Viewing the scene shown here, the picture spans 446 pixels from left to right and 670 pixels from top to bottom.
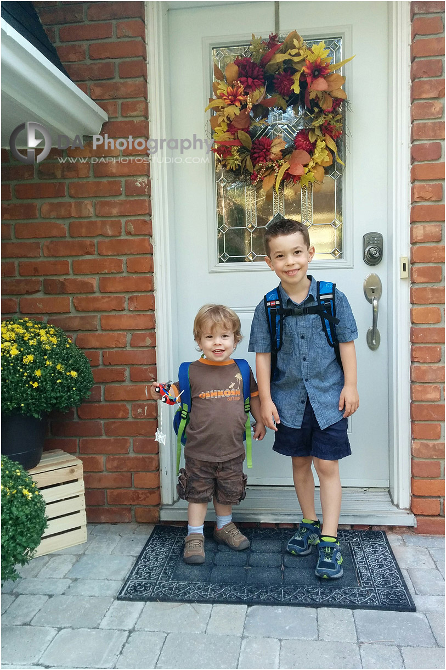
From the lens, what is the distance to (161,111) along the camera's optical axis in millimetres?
2436

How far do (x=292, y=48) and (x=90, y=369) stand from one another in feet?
5.80

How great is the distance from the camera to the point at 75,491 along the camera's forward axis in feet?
7.75

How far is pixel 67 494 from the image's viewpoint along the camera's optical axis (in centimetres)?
234

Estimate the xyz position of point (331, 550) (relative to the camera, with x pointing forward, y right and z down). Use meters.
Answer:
(2.06, 0.45, 0.89)

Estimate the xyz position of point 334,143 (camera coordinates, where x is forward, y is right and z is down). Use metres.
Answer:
(2.38, 0.53, -0.91)

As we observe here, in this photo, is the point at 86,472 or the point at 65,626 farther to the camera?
the point at 86,472

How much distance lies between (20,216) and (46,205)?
149mm

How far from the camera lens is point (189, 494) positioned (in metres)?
2.25

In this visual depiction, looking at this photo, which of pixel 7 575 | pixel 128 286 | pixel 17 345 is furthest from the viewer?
pixel 128 286

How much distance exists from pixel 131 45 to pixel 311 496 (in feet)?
7.42

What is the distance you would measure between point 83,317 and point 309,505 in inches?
55.9

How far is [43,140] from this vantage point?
2365mm

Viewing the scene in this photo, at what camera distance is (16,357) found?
2.06 m

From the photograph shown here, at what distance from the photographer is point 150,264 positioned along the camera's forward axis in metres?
2.46

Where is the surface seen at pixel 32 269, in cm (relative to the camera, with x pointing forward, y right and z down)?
(254, -96, -33)

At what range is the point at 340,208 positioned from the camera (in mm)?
2555

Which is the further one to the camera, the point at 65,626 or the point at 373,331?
the point at 373,331

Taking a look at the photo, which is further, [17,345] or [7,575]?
[17,345]

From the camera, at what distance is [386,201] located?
2.50 meters

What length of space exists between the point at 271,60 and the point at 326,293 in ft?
3.79

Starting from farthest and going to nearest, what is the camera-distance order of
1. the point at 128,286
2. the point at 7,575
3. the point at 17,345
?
the point at 128,286 > the point at 17,345 > the point at 7,575

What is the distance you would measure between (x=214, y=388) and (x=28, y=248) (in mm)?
1209
